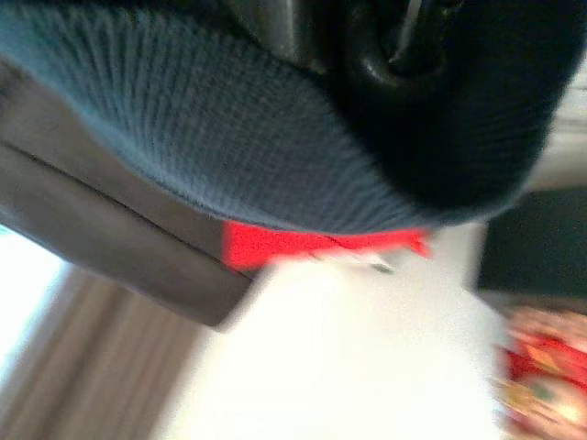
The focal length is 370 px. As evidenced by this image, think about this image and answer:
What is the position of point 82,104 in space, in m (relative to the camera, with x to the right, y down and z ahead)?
(-0.042, -0.024, 0.071)

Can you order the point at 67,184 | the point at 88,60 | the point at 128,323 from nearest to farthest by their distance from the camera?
the point at 88,60 < the point at 67,184 < the point at 128,323

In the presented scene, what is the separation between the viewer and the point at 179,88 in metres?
0.07

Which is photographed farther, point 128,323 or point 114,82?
point 128,323

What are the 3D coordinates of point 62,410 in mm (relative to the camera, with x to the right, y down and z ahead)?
(-722, 581, 1112)

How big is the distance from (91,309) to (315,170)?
125.1 cm

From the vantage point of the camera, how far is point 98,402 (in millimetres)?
1164

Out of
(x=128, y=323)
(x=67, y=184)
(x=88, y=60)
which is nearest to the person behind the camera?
(x=88, y=60)

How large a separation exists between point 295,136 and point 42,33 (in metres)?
0.05

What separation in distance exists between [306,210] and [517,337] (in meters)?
1.16

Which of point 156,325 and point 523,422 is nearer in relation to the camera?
point 523,422

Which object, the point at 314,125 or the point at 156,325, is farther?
the point at 156,325

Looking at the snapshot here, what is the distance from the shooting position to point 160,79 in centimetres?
6.5

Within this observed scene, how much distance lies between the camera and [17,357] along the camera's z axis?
104.5cm

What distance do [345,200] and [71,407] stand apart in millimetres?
1405

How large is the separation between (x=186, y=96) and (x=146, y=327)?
129.7 cm

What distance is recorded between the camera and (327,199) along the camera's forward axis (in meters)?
0.07

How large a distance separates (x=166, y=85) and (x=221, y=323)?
1.02 metres

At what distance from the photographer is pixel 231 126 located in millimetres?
68

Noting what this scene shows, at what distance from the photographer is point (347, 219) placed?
7.4 cm

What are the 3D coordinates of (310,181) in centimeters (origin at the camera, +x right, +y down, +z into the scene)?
(0.3, -0.8, 7.1)

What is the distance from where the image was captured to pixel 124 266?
34.41 inches

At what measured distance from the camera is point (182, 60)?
2.51 inches
